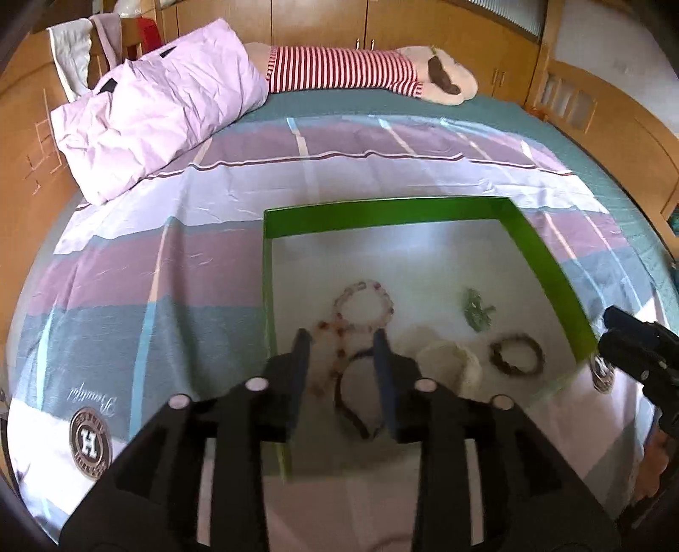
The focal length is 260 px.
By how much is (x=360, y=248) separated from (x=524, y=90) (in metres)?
1.65

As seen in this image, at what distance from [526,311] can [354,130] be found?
459mm

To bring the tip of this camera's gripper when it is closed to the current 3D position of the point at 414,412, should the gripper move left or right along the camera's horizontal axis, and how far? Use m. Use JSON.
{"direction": "right", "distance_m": 0.023}

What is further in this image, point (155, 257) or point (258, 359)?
point (155, 257)

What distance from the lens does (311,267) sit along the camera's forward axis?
10.52 inches

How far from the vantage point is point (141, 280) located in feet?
0.82

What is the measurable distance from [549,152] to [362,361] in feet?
2.76

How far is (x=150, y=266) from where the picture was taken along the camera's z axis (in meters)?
0.26

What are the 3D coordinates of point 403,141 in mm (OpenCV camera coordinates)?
(131, -264, 477)

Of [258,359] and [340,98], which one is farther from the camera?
[340,98]

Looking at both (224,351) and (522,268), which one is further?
(522,268)

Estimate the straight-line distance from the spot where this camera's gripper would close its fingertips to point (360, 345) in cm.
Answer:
9.9

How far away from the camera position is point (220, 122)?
46.9 centimetres

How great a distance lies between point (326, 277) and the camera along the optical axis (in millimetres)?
262

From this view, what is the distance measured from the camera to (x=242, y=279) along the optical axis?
0.26 metres

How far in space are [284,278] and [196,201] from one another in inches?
8.19

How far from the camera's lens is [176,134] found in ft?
1.26

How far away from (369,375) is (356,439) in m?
0.06

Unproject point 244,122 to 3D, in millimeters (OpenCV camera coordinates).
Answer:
(-229, -356, 526)

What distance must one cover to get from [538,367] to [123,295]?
1.574 feet

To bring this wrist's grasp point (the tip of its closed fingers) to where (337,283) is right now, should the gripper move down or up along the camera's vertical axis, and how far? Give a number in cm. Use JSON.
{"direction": "up", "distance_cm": 2.2}

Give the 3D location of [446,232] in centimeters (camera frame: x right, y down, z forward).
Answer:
(12.2, -4.4, 28.0)

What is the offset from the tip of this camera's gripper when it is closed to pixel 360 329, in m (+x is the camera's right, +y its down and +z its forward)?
(0.019, 0.018, 0.101)

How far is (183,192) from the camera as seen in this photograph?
1.122 ft

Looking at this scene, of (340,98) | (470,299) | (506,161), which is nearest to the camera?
(470,299)

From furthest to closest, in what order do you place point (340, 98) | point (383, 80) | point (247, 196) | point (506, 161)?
1. point (383, 80)
2. point (340, 98)
3. point (506, 161)
4. point (247, 196)

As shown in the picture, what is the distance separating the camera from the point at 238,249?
0.28m
